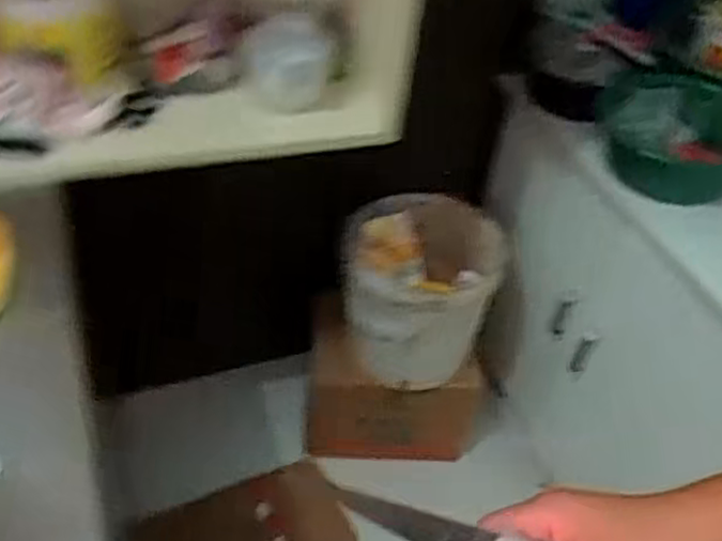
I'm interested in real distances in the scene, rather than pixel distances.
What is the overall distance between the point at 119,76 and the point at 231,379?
791mm

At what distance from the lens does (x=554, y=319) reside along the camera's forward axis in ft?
4.137

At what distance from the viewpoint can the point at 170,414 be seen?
153.8 cm

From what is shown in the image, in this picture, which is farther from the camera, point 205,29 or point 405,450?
point 405,450

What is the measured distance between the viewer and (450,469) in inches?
59.32

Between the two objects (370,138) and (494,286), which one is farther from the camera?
(494,286)

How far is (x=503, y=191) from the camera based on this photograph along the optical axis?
130.3 cm

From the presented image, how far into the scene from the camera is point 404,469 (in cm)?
152.7

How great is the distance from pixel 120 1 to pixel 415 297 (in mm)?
598

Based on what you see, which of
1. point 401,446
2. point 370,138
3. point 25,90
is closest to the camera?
point 25,90

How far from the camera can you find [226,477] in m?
1.589

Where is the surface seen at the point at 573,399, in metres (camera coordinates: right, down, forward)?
(0.353, 0.217, 1.274)

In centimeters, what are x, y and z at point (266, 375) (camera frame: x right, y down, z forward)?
(-20.8, 23.3, 161.2)

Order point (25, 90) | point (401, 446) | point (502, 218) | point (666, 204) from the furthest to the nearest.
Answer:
point (401, 446) > point (502, 218) > point (666, 204) > point (25, 90)

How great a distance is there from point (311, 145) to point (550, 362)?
24.16 inches

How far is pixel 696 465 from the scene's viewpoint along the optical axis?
126.7 cm

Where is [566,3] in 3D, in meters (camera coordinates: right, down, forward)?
(0.360, -0.472, 1.387)

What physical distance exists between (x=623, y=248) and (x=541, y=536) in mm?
850

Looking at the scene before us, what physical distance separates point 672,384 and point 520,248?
0.325 meters

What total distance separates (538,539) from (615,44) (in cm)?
103.4

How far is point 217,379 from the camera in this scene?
5.192ft

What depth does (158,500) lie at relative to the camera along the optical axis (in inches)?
59.71

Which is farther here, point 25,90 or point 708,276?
point 708,276
